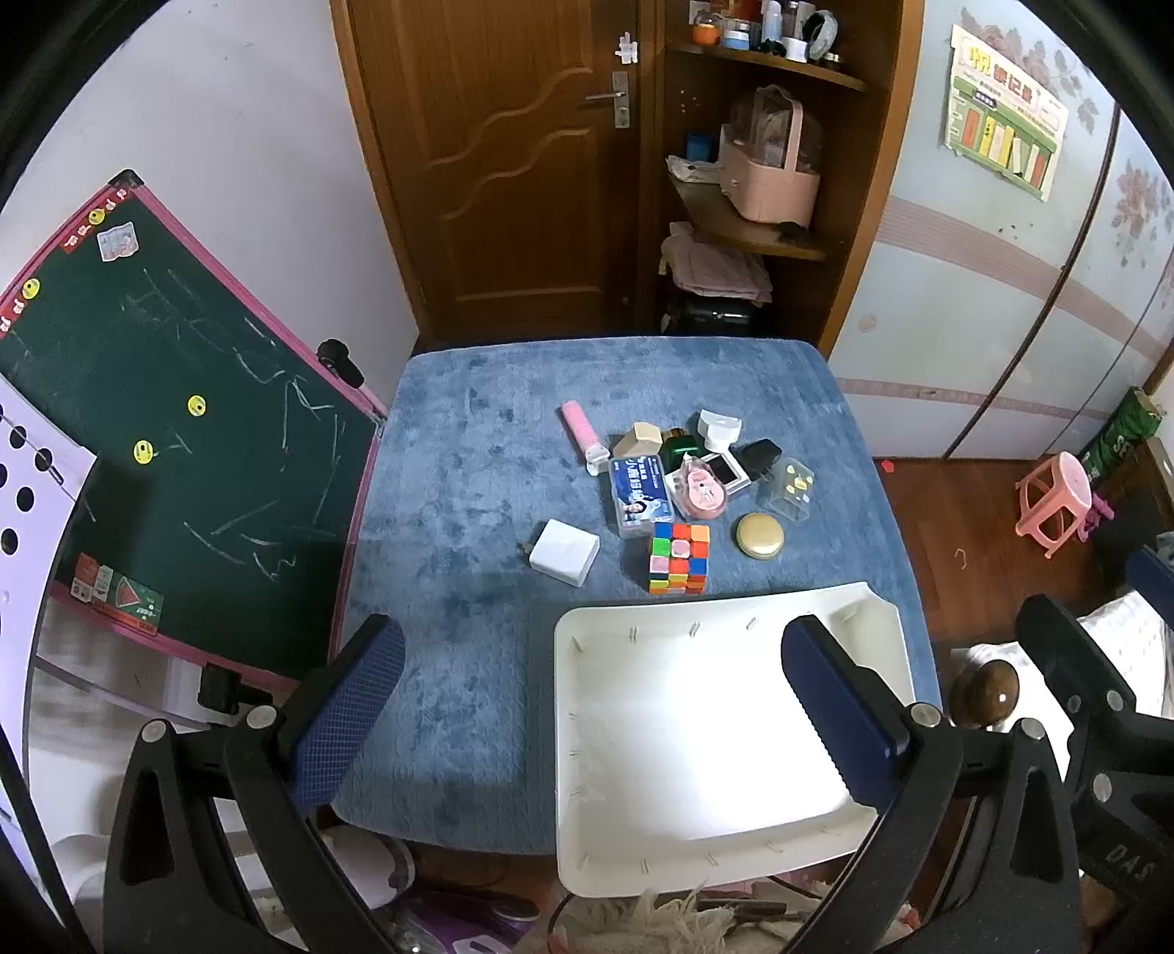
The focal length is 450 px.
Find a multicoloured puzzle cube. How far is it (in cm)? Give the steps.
Pixel: (679, 564)
Endpoints: (677, 591), (681, 524)
Apparent span = √((681 − 677)² + (591 − 524)²) = 67 px
Physical span ≈ 6.4 cm
Depth = focal length × physical span ÷ apparent span = 450 × 6.4 ÷ 67 = 43.0 cm
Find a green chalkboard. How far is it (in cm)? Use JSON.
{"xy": [238, 514], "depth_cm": 44.2}
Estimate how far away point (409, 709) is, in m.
0.376
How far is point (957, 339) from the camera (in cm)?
82.9
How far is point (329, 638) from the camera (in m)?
0.542
